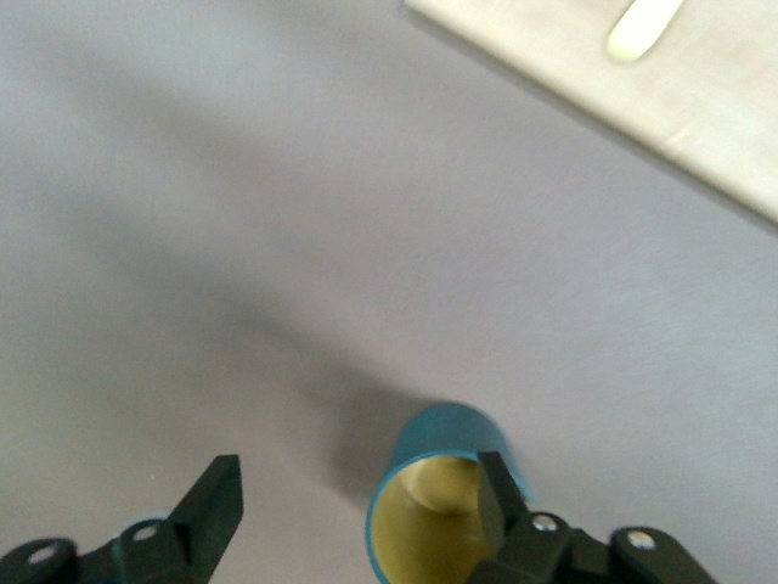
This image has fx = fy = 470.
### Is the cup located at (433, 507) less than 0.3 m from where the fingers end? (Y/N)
Y

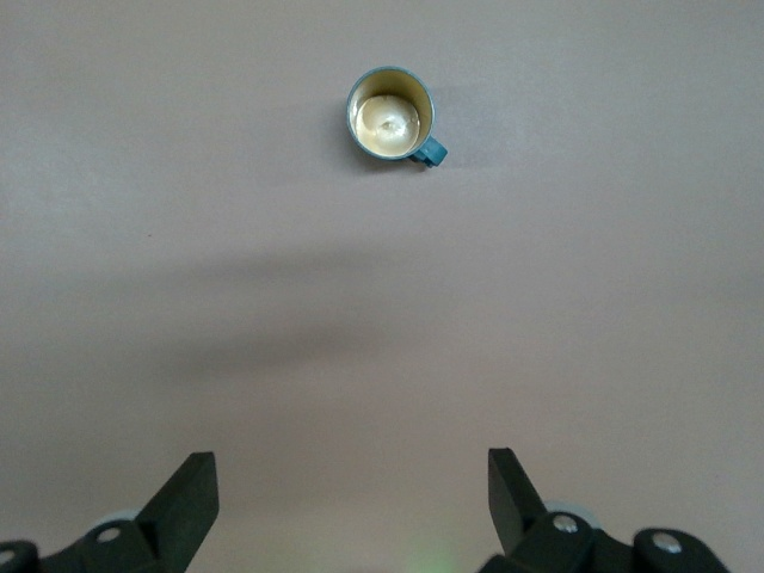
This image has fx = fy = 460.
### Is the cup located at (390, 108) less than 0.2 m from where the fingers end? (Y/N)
N

